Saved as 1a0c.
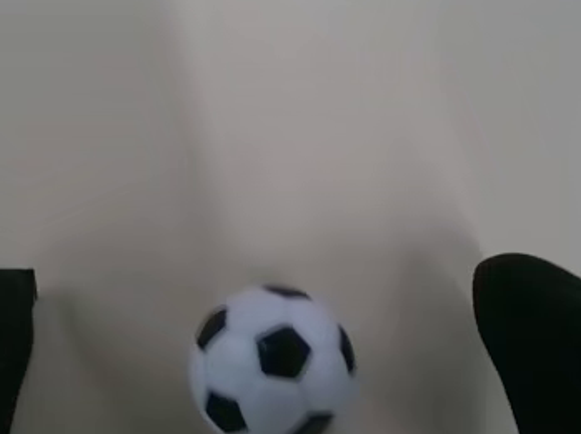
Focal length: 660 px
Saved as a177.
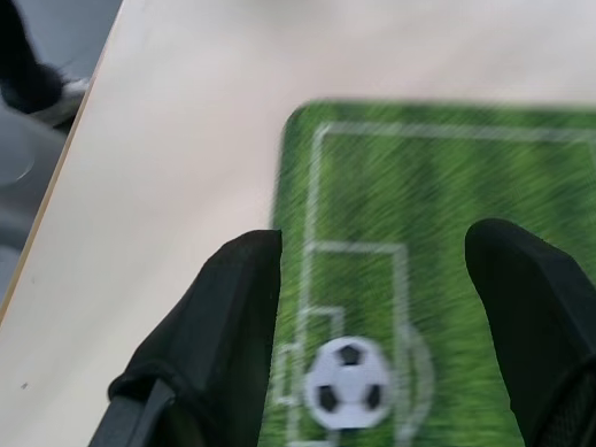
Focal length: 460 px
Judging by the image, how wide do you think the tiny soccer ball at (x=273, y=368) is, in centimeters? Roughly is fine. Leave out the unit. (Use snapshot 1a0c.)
2
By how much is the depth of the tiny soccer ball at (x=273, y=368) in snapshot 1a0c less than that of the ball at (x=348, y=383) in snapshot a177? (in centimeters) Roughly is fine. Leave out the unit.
4
